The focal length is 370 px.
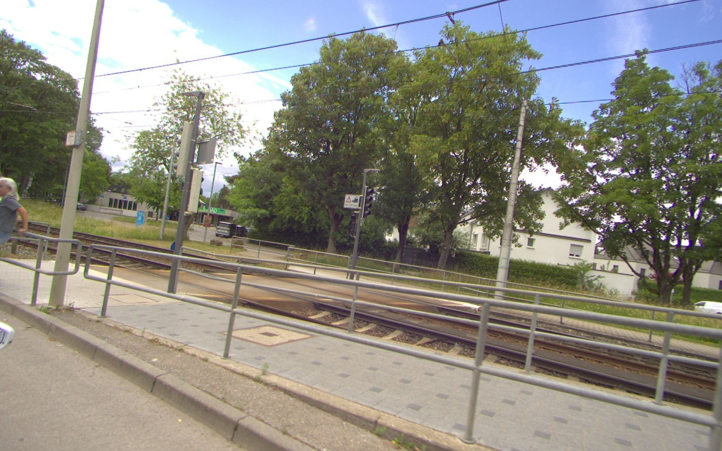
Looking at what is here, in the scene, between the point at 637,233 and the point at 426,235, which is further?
the point at 426,235

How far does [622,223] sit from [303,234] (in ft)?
88.3

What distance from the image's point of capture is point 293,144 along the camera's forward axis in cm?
2178

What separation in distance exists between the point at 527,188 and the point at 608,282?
980 inches

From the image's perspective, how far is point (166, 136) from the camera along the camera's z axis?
86.1ft

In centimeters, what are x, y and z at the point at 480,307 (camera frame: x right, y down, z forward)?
(369, 217, 1163)

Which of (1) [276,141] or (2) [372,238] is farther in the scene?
(2) [372,238]

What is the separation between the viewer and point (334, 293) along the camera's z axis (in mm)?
10889

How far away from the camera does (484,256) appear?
3674 cm

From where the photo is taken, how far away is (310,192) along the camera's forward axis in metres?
21.8

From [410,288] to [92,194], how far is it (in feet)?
259

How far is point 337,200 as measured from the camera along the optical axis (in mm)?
21651

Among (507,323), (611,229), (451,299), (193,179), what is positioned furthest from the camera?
(611,229)

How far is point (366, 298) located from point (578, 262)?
37369 mm

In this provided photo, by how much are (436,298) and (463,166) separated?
30.6 ft

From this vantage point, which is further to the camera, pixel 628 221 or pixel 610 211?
pixel 610 211

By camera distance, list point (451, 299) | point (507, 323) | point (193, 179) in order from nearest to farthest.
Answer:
point (193, 179)
point (507, 323)
point (451, 299)

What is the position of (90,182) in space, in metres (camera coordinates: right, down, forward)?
(-52.22, -9.87, 71.07)

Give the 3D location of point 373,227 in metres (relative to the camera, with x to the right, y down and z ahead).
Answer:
(1.12, -0.73, 36.69)

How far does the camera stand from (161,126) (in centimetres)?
2680

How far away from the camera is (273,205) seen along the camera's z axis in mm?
40297

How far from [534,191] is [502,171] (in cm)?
204

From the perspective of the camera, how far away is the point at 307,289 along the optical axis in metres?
11.0
